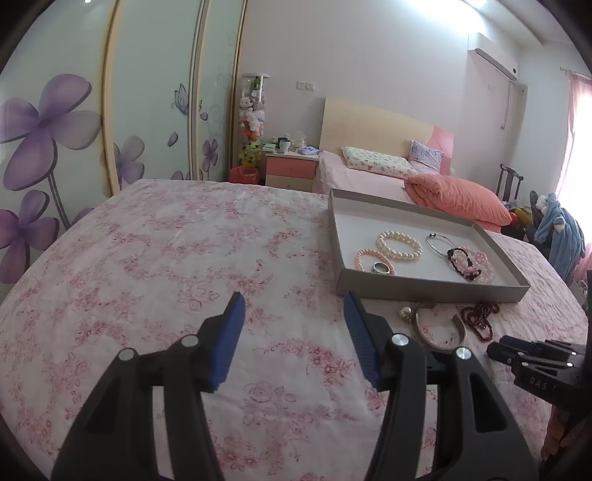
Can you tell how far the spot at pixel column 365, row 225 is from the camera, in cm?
34.4

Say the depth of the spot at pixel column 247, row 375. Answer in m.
0.140

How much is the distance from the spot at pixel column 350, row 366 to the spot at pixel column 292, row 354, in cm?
4.7

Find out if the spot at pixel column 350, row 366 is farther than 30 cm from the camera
Nope

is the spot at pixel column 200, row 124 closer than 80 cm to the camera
Nope

